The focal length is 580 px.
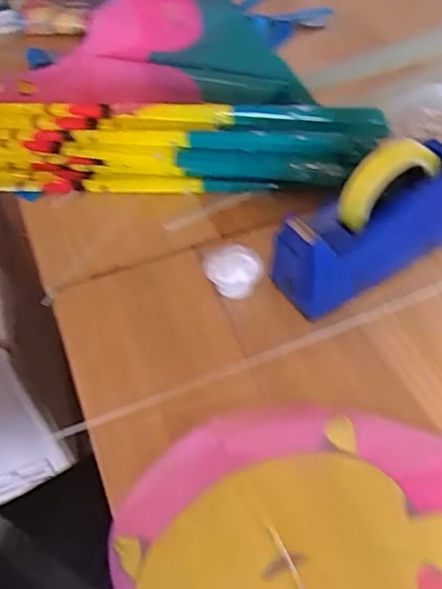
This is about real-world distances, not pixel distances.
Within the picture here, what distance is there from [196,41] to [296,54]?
0.21 metres

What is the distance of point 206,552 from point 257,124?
0.46 metres

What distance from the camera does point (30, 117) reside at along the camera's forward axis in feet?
2.34

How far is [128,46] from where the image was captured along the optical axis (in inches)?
34.26

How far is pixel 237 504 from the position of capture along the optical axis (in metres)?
0.46

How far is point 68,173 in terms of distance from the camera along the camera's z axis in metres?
0.73

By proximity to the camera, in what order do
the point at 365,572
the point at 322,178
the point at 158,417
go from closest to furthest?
the point at 365,572, the point at 158,417, the point at 322,178

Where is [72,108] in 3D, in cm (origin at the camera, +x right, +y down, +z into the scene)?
(-17.6, -22.2, 69.8)

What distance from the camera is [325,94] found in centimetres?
85.5

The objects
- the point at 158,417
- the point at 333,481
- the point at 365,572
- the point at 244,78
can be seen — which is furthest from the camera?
the point at 244,78

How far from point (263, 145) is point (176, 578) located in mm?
441

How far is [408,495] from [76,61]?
74.5cm

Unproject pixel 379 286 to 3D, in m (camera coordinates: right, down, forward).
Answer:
(0.158, -0.009, 0.568)

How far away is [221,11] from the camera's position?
901mm

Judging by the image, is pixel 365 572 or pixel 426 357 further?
pixel 426 357

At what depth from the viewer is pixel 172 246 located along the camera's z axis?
636 mm

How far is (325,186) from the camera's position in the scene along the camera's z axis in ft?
2.12

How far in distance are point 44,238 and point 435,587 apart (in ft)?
1.68

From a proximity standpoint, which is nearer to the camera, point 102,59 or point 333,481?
point 333,481

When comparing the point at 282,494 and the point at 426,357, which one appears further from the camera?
the point at 426,357

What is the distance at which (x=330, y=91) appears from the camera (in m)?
0.85

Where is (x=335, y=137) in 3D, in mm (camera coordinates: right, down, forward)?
(128, -176, 640)

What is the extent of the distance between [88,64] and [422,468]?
714 mm
